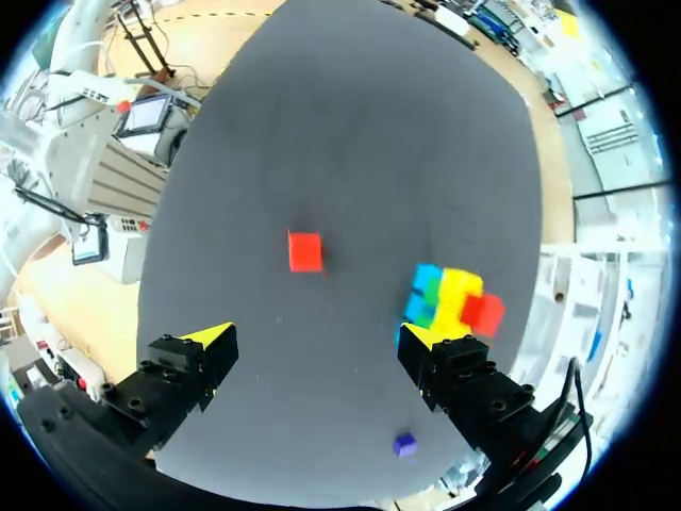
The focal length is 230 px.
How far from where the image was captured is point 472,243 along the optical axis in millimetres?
271

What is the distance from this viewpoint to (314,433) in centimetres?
23.2

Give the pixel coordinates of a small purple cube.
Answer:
[404,445]

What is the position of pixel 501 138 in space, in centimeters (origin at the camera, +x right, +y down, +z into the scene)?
(33.3, -20.8, 29.2)

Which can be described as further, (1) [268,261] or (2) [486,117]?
(2) [486,117]

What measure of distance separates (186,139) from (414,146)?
291mm

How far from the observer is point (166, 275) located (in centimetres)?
21.1

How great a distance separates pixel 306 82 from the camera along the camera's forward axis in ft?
0.780

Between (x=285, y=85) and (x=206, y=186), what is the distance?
164 millimetres

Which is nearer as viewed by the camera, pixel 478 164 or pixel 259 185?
pixel 259 185

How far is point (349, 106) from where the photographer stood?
0.807 ft

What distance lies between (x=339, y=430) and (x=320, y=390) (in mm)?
86

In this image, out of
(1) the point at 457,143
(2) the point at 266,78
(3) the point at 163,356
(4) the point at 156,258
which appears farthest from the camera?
(1) the point at 457,143

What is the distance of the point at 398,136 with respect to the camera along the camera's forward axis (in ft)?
0.839

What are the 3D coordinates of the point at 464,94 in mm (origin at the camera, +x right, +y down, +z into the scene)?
(253, -283, 281)

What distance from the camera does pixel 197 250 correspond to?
0.218 meters

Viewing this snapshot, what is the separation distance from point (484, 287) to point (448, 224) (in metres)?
0.120

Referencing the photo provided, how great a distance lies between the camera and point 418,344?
8.7cm
